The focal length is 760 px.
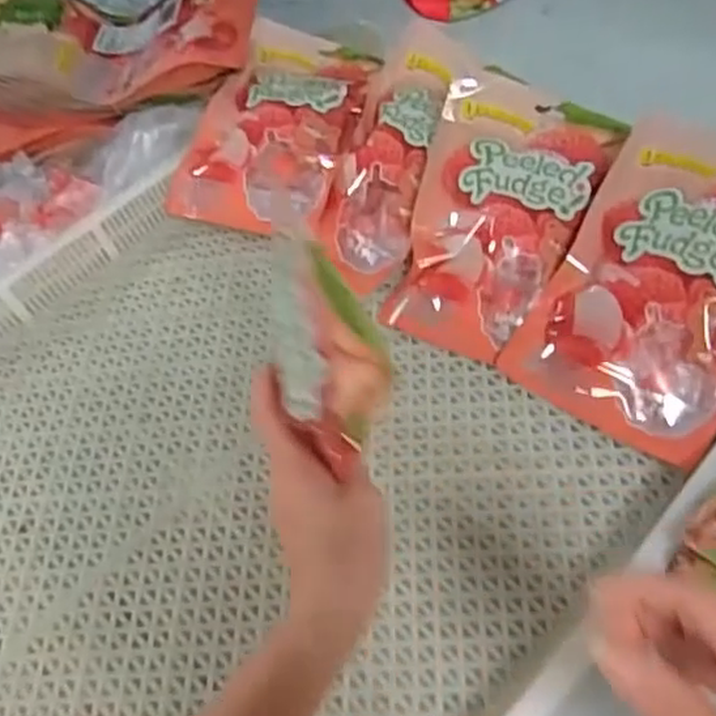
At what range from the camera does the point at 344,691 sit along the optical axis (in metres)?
0.441

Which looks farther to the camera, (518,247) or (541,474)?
(518,247)

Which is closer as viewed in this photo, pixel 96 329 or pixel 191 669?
pixel 191 669

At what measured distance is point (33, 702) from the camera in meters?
0.473

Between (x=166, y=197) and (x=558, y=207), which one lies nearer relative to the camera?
(x=558, y=207)

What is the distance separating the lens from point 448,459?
20.35 inches

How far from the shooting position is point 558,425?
0.519 metres

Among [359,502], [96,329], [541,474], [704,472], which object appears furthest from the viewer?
[96,329]

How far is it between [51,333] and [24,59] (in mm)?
272

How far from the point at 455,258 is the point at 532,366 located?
100 millimetres

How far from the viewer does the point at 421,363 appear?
1.851 ft

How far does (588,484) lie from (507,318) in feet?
0.451

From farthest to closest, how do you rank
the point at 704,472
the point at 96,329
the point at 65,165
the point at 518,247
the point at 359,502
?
the point at 65,165 > the point at 96,329 > the point at 518,247 > the point at 704,472 > the point at 359,502

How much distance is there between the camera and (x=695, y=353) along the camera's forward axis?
0.485m

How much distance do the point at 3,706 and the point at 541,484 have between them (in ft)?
1.193

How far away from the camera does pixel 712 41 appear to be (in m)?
0.796

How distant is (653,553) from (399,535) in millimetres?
159

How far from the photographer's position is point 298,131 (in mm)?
666

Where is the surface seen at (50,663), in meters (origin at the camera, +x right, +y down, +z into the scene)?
(-0.191, 0.192, 0.484)

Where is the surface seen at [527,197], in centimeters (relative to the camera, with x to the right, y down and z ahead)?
(12.7, -11.8, 56.2)

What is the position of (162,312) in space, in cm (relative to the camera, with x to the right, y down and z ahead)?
(-15.9, -3.6, 64.6)

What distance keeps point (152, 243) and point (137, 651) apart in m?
0.370

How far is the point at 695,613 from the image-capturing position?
249 millimetres
